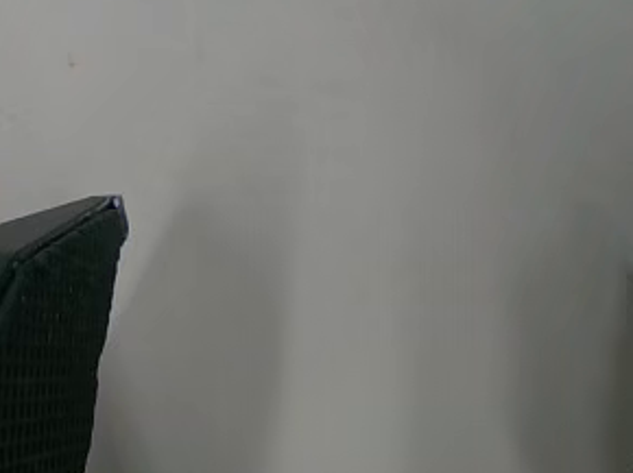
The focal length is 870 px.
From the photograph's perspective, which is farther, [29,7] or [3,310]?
[29,7]

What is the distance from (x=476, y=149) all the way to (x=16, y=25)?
0.260 feet

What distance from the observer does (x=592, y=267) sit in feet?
0.370

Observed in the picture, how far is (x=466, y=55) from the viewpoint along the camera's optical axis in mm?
138

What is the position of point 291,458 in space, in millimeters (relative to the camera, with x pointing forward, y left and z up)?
(98, 3, -25)

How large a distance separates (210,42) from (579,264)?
0.069 metres

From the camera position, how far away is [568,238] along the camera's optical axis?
116 millimetres

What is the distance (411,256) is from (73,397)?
0.048 meters

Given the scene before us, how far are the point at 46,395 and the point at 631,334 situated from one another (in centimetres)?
6.9

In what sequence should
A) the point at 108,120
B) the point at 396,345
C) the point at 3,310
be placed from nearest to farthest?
the point at 3,310, the point at 396,345, the point at 108,120

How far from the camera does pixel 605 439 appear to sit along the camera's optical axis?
0.099 meters

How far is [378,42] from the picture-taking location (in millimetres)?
140

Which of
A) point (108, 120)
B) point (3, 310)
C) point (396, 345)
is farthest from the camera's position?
point (108, 120)

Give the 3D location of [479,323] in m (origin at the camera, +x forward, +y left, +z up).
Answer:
(0.108, -0.020, -0.011)

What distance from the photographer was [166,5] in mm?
146

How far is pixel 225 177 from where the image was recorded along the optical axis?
0.123m

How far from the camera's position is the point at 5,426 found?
0.069m

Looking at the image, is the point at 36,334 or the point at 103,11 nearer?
the point at 36,334

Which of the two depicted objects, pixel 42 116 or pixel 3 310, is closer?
pixel 3 310

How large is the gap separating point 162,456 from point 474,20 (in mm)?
88

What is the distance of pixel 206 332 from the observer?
10.8cm

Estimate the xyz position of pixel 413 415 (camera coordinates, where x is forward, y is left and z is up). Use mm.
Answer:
(101, -11, -21)

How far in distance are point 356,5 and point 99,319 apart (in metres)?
0.077
